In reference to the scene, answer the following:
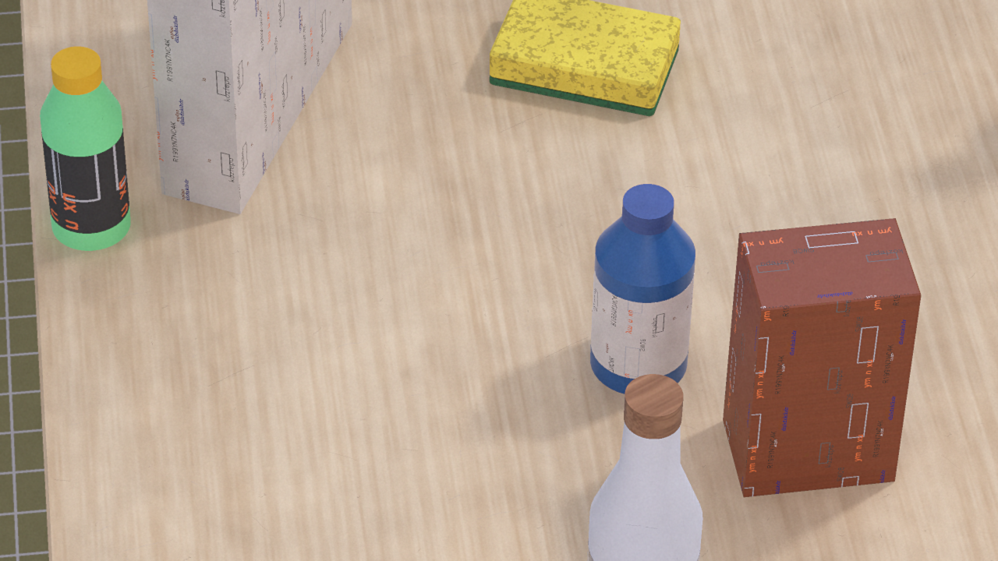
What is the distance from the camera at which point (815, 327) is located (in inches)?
76.34

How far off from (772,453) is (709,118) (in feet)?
1.089

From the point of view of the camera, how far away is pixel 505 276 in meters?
2.162

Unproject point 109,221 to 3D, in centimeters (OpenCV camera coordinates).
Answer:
(-24.3, -3.7, 216.1)

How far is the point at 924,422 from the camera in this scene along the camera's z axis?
2.078 m

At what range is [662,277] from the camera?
6.643ft

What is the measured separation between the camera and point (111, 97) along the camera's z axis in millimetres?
2118

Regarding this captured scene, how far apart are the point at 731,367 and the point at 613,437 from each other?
88mm

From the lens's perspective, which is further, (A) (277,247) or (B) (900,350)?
(A) (277,247)

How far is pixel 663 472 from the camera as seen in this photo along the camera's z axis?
1.794 meters

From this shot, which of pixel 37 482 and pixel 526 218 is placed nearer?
pixel 526 218

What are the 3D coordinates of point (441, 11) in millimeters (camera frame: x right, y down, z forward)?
(-39, -182, 2341)

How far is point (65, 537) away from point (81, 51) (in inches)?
11.94

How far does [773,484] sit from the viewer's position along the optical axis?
202.8 centimetres

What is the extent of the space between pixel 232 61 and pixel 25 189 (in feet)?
4.580

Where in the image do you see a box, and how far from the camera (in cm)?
[819,356], 195.6 cm

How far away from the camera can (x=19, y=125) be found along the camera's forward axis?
3.534 metres
